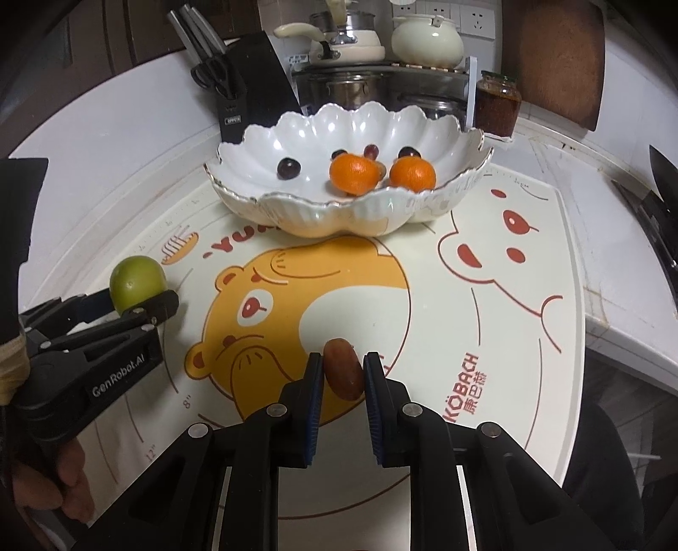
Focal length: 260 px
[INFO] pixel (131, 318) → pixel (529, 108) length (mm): 811
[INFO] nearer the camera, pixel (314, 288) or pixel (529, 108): pixel (314, 288)
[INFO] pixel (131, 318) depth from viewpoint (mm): 103
